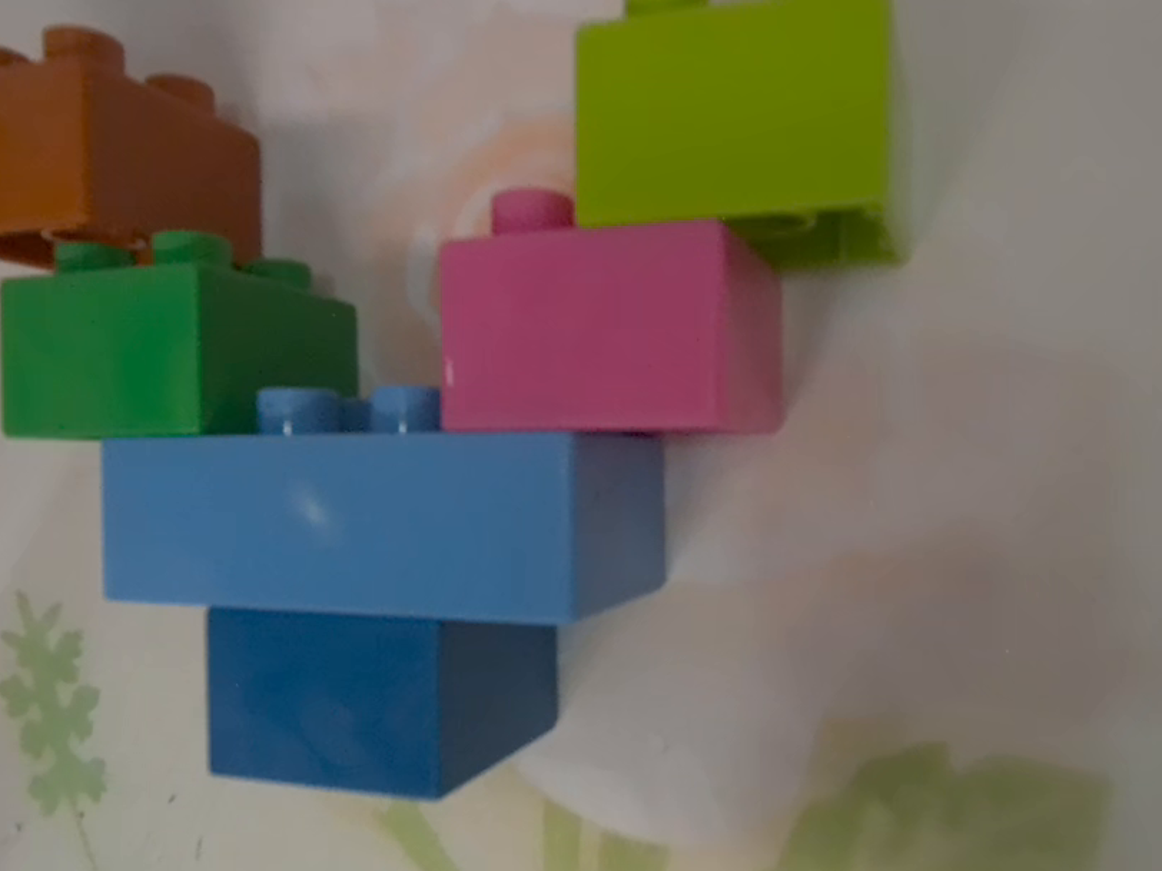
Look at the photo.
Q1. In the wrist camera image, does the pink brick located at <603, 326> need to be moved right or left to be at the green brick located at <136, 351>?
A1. Left

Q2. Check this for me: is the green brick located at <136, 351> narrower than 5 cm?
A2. Yep

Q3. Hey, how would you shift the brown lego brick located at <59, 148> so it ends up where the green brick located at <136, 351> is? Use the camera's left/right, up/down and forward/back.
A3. 1.2 cm to the right; 2.5 cm down; 0.3 cm back

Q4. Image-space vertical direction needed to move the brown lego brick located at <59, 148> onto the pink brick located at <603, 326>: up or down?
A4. Down

